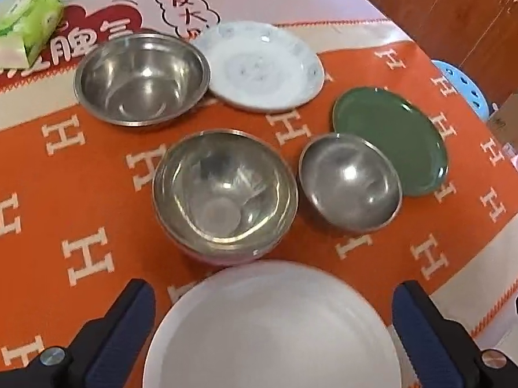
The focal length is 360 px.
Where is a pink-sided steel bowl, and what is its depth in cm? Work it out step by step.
Pixel: (224, 196)
Opposite edges: (172, 147), (277, 244)
Size in the image = √((277 − 172)² + (244 − 147)²) = 143 px
Real size ≈ 12.3 cm
Depth = focal length × real size ÷ size in the image = 360 × 12.3 ÷ 143 = 31.0 cm
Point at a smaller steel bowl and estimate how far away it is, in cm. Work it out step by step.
Pixel: (351, 181)
Opposite edges: (309, 143), (388, 222)
Size in the image = √((388 − 309)² + (222 − 143)²) = 112 px
Real size ≈ 11.0 cm
Depth = focal length × real size ÷ size in the image = 360 × 11.0 ÷ 112 = 35.4 cm
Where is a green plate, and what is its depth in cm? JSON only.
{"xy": [391, 141], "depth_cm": 45.5}
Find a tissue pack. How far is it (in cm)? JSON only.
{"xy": [18, 25], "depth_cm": 34.2}
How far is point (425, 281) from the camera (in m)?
0.367
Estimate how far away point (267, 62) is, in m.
0.473
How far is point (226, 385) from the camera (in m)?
0.267
